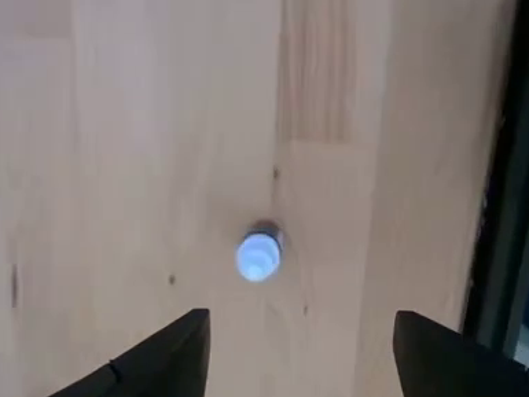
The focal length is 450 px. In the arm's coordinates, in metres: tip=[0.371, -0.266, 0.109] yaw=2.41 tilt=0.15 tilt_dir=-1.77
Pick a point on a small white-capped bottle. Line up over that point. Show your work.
Small white-capped bottle: at (256, 257)
Spot straight below the gripper: (299, 242)
Error right in the image: about -0.017 m
Error up in the image: about 0.001 m
Image right, in the arm's axes = (cos(yaw), sin(yaw)) = (cos(2.41), sin(2.41)) = (-0.744, 0.668)
Image up, in the arm's axes = (-sin(yaw), cos(yaw)) = (-0.668, -0.744)
Move = error right * image right + error up * image up = -0.017 * (-0.744, 0.668) + 0.001 * (-0.668, -0.744) = (0.012, -0.012) m
Target = tip + move = (0.371, -0.266) + (0.012, -0.012) = (0.383, -0.278) m
Length of the move = sqrt(0.012^2 + (-0.012)^2) = 0.017 m
Lined up before the move (within 0.02 m)? 0.017 < 0.02, so yes
